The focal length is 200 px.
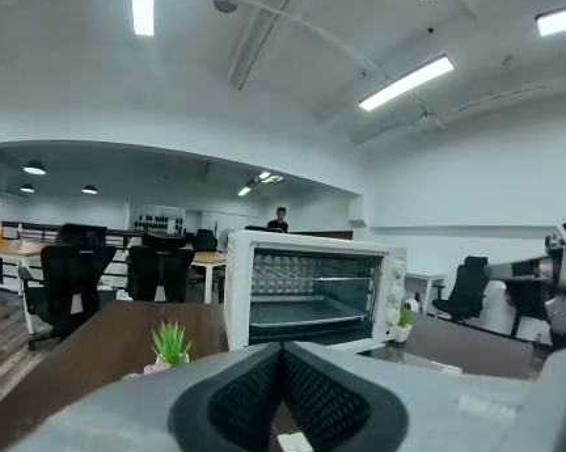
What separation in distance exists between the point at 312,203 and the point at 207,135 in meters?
3.33

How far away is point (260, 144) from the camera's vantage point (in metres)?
2.80

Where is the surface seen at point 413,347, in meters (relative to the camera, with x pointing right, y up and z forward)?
(0.355, -0.321, 0.425)

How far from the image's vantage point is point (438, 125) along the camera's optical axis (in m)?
2.40

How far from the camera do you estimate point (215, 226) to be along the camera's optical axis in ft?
14.61

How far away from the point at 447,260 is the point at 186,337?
3238mm

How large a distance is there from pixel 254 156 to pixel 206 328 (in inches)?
103.16

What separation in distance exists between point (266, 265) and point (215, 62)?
10.093ft

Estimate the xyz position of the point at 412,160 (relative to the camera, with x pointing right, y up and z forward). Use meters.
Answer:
(2.099, 1.083, 2.870)

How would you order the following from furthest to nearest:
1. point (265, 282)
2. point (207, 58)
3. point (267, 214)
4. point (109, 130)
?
1. point (267, 214)
2. point (207, 58)
3. point (109, 130)
4. point (265, 282)

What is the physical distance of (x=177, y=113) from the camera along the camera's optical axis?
226.3 centimetres

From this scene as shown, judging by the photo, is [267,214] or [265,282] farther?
[267,214]

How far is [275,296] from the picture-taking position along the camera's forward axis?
1.954ft

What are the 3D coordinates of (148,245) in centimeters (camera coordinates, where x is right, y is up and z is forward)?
(-96.1, -13.2, 123.9)

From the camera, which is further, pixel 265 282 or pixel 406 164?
pixel 406 164

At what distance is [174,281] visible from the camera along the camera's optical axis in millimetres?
1492

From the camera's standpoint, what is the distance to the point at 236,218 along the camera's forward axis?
183.68 inches

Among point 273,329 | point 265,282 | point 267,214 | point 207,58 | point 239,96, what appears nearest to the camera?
point 273,329

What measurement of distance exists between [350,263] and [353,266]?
1.2 cm

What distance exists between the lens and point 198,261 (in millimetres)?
2005

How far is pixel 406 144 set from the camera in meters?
2.95

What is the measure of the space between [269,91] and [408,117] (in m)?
2.17

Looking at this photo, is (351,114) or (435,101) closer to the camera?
(435,101)
